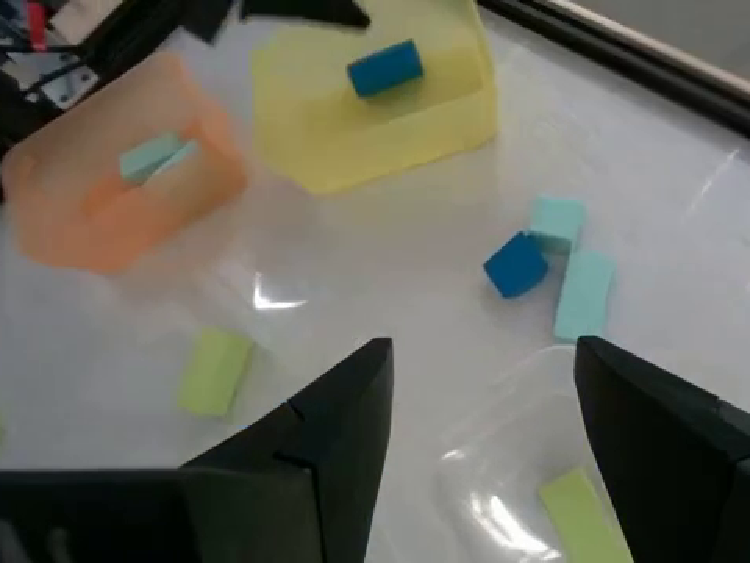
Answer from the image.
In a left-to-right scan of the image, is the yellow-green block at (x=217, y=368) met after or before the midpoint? before
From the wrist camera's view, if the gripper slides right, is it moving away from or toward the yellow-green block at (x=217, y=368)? away from
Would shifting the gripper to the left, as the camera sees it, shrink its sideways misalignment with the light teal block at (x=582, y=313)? no
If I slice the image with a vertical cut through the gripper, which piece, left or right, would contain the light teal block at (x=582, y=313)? right
